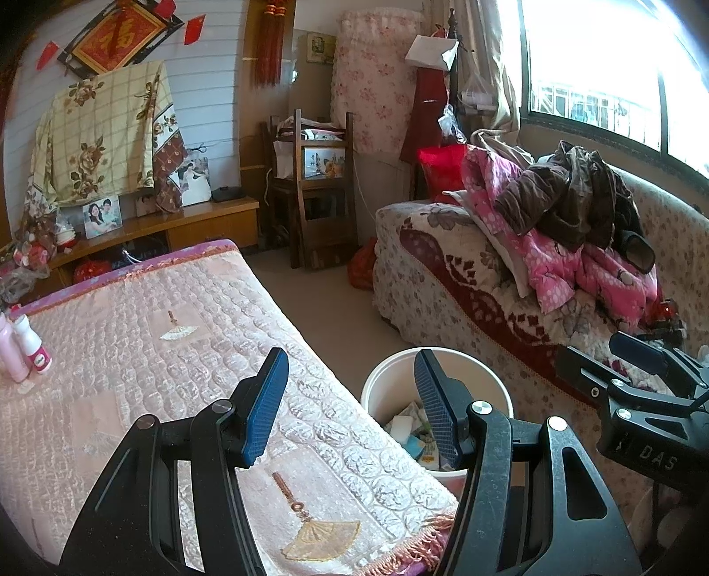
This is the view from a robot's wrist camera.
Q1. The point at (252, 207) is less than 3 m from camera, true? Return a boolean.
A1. True

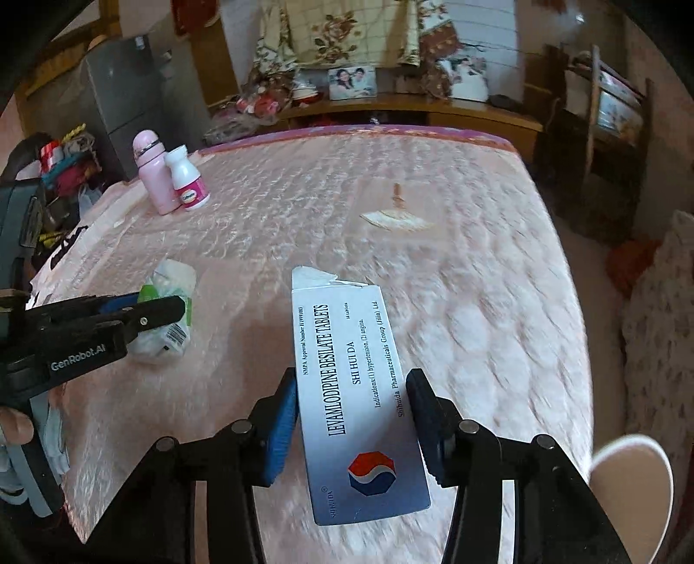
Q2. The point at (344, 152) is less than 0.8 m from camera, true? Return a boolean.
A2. True

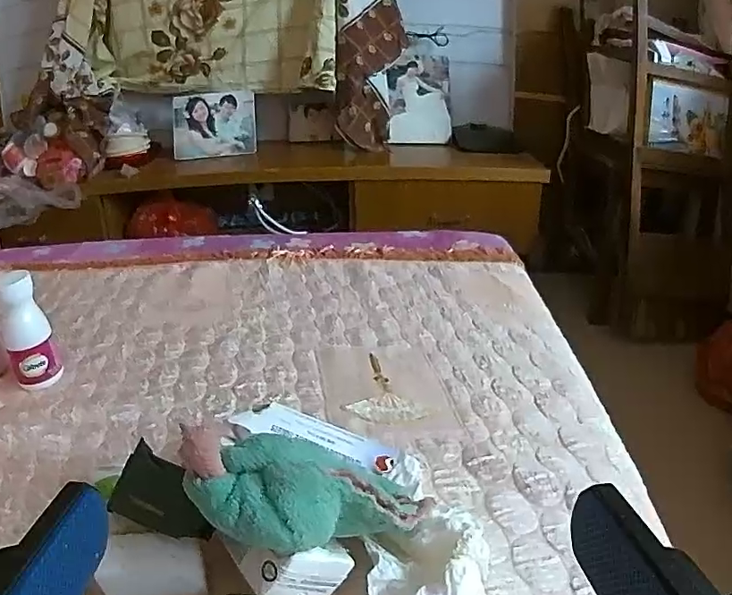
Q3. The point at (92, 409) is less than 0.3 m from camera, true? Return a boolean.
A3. False

